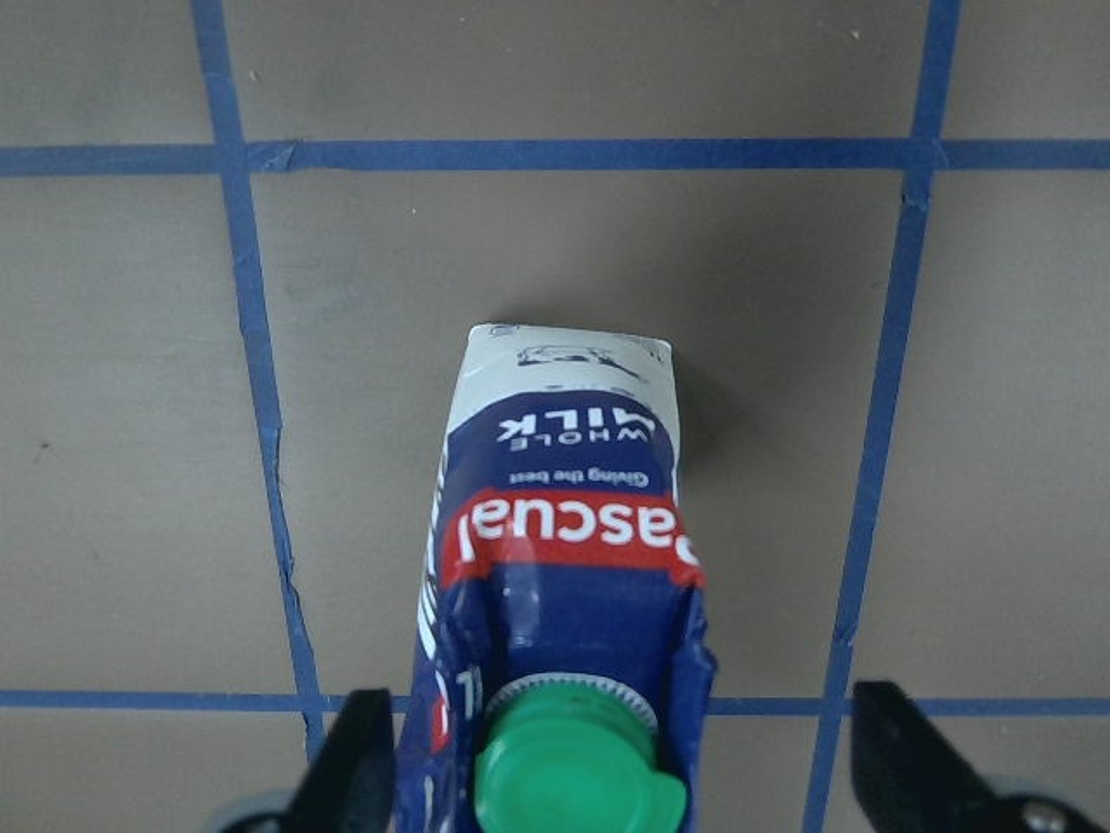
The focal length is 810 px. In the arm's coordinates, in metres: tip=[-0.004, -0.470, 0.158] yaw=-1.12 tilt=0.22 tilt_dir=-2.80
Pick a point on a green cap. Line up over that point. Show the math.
Green cap: at (568, 759)
Spot straight below the gripper: (617, 707)
Gap right in the image ≈ -0.010 m
Gap up in the image ≈ 0.012 m (as if seen from straight overhead; perspective puts the point's pixel below the landing spot)
Image right, in the arm's axes = (cos(yaw), sin(yaw)) = (cos(-1.12), sin(-1.12)) = (0.436, -0.900)
Image up, in the arm's axes = (-sin(yaw), cos(yaw)) = (0.900, 0.436)
Move = gap right × image right + gap up × image up = -0.010 × (0.436, -0.900) + 0.012 × (0.900, 0.436) = (0.006, 0.014) m
New position = tip + move = (-0.004, -0.470) + (0.006, 0.014) = (0.002, -0.456) m
Distance to move = √(0.006² + 0.014²) = 0.015 m
Lined up already (within 0.02 m)? 0.015 < 0.02, so yes
